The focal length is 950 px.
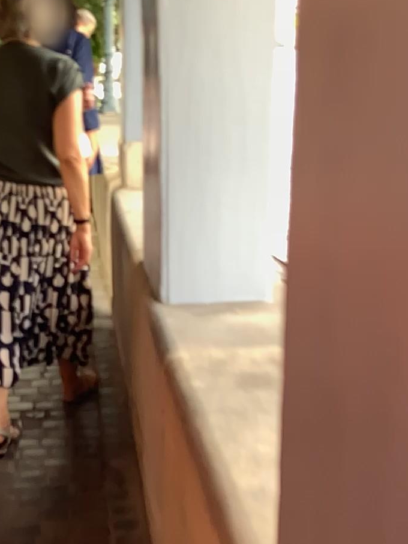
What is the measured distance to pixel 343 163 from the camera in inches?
32.0

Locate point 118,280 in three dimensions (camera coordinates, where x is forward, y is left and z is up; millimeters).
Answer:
(3124, 281, -28)

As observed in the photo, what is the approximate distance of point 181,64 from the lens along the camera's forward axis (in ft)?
8.47

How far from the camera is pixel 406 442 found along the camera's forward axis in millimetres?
665

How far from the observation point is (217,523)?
155 centimetres

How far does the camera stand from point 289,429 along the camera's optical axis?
39.7 inches

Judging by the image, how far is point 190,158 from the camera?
102 inches

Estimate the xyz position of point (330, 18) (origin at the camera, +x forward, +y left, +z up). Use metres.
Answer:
(0.85, -0.11, 0.22)

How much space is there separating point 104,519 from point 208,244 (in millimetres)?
940

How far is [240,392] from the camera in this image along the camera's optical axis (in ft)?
6.37

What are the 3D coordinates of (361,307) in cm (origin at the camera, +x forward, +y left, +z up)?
(77, -12, -3)

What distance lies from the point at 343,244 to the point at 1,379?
270 cm

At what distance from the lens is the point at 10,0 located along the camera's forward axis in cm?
311

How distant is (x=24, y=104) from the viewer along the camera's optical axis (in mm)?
3145
